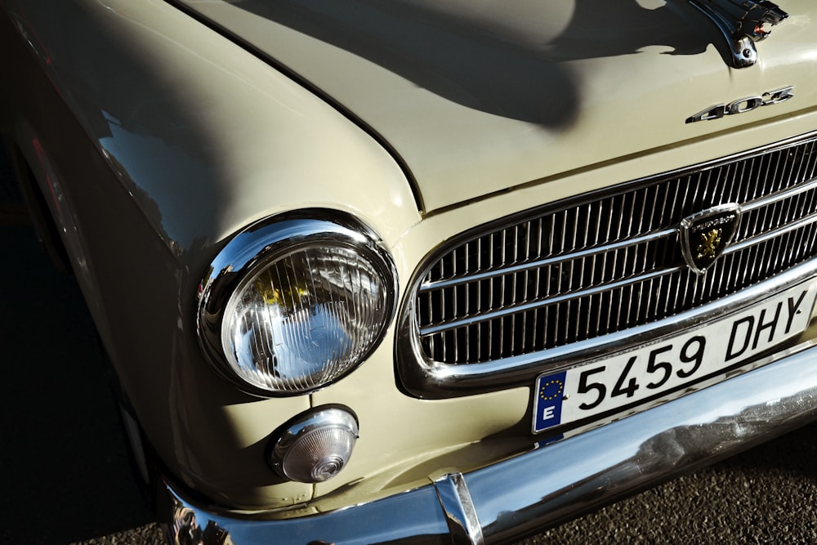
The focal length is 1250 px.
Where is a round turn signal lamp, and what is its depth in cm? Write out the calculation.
Position in the image: (315, 445)
Edges: (275, 471), (354, 417)
Apparent span = sqrt((354 - 275)^2 + (471 - 417)^2) = 96 px
Actual span: about 11.1 cm
Distance = focal length * actual span / apparent span = 1250 * 11.1 / 96 = 144.5 cm
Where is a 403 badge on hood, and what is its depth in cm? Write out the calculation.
Position in the image: (743, 104)
Edges: (686, 120), (793, 91)
Apparent span = sqrt((793 - 686)^2 + (120 - 91)^2) = 111 px
Actual span: about 13.5 cm
Distance = focal length * actual span / apparent span = 1250 * 13.5 / 111 = 152.0 cm
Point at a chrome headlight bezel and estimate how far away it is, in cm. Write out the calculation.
Position in the image: (265, 255)
Edges: (197, 328), (375, 234)
Apparent span = sqrt((375 - 197)^2 + (328 - 234)^2) = 201 px
Actual span: about 21.2 cm
Distance = focal length * actual span / apparent span = 1250 * 21.2 / 201 = 131.8 cm
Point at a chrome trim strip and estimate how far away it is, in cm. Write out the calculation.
Position in the image: (548, 260)
Edges: (418, 292), (676, 233)
Apparent span = sqrt((676 - 418)^2 + (292 - 233)^2) = 265 px
Actual span: about 32.0 cm
Distance = focal length * actual span / apparent span = 1250 * 32.0 / 265 = 150.9 cm
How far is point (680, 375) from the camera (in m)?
1.666
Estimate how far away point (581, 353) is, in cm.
159.0
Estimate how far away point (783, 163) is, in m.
1.630
